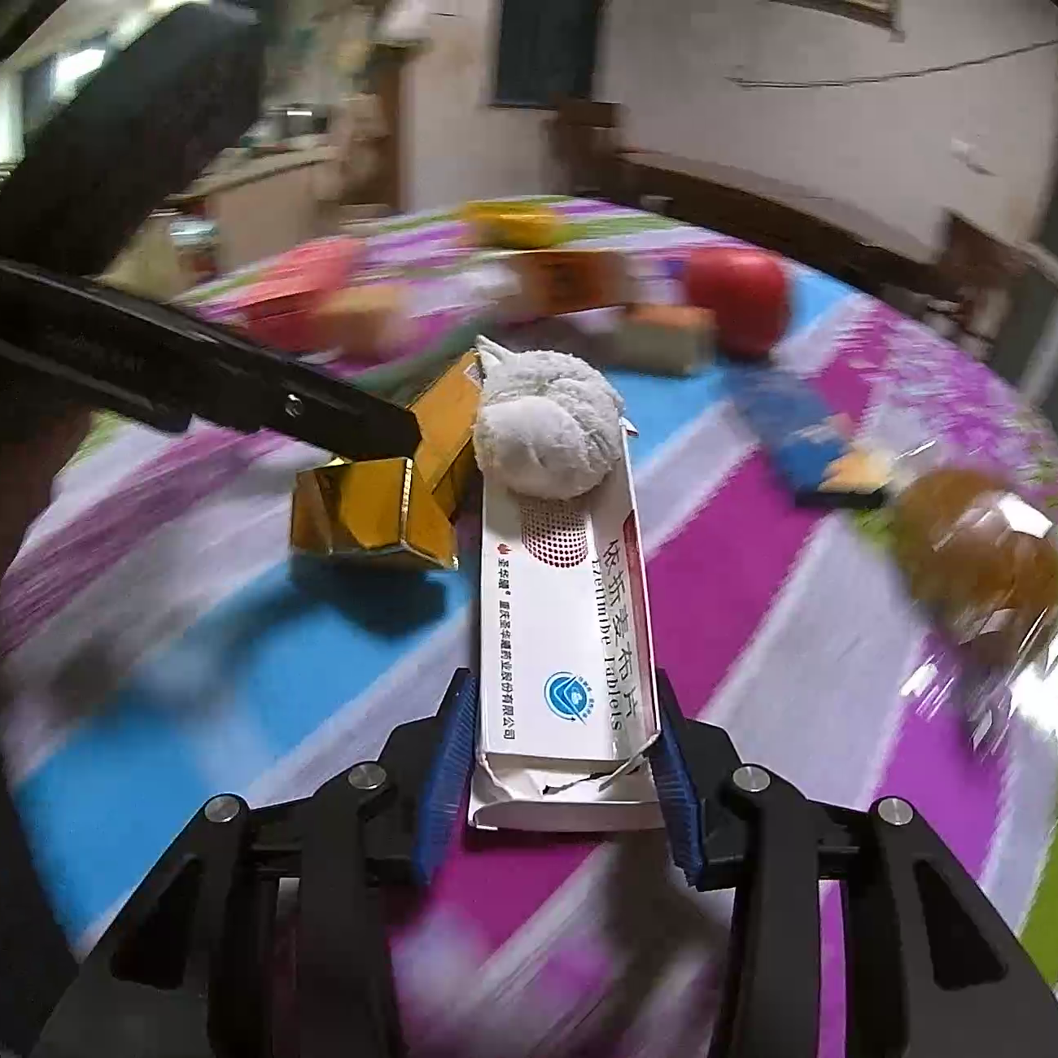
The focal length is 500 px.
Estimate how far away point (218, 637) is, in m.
0.136
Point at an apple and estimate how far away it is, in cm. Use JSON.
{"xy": [736, 298], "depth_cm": 23.5}
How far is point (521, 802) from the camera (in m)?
0.096
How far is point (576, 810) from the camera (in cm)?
9.8
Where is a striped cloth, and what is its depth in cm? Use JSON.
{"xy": [724, 570], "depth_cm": 17.1}
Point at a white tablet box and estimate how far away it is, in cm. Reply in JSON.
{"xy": [561, 619], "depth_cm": 12.6}
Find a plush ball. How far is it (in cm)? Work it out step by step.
Position in the image: (545, 424)
Edge pixels: (477, 417), (622, 422)
Apparent size = √((622 - 477)² + (422 - 417)²) = 145 px
Real size ≈ 4.3 cm
Distance from the camera = focal length · real size / apparent size = 500 · 4.3 / 145 = 14.8 cm
